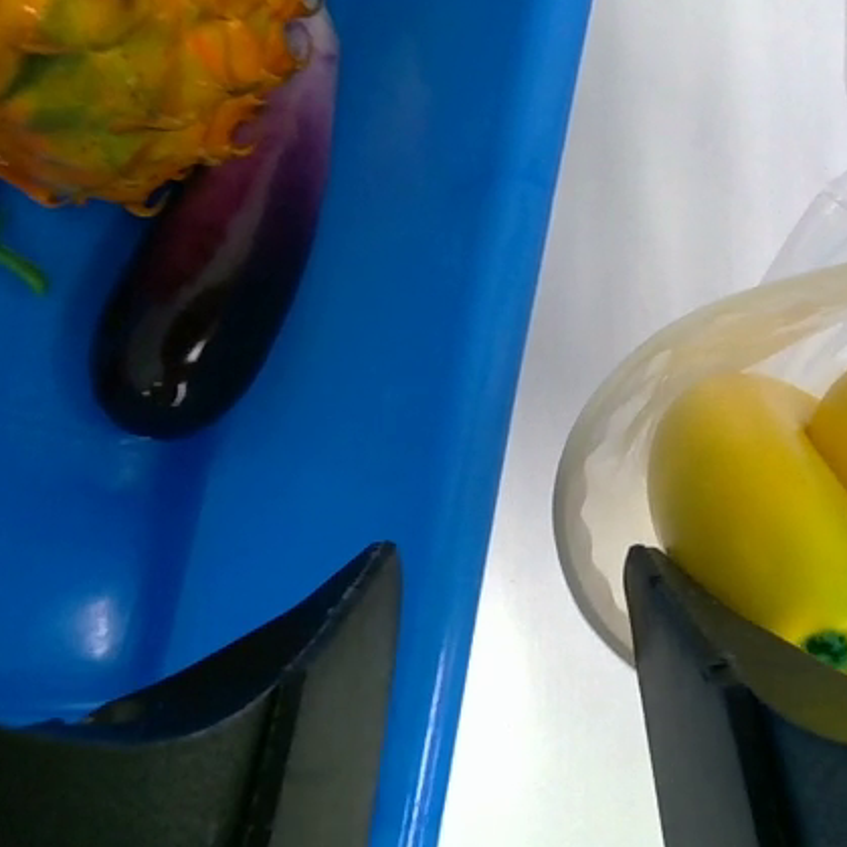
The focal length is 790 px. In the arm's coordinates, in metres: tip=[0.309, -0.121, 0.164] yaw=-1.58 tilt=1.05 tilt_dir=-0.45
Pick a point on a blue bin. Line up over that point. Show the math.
Blue bin: at (69, 558)
Where the gripper would land: (436, 556)
Gap right in the picture: about -0.058 m
Gap up in the picture: about -0.008 m
Picture right, in the arm's axes = (cos(yaw), sin(yaw)) = (cos(-1.58), sin(-1.58)) = (-0.009, -1.000)
Picture up, in the arm's axes = (-sin(yaw), cos(yaw)) = (1.000, -0.009)
Move = gap right * picture right + gap up * picture up = -0.058 * (-0.009, -1.000) + (-0.008) * (1.000, -0.009) = (-0.007, 0.058) m
New position = tip + move = (0.309, -0.121) + (-0.007, 0.058) = (0.302, -0.063) m
Distance to move = sqrt((-0.007)^2 + 0.058^2) = 0.058 m
Already lined up (within 0.02 m)? 0.058 >= 0.02, so no
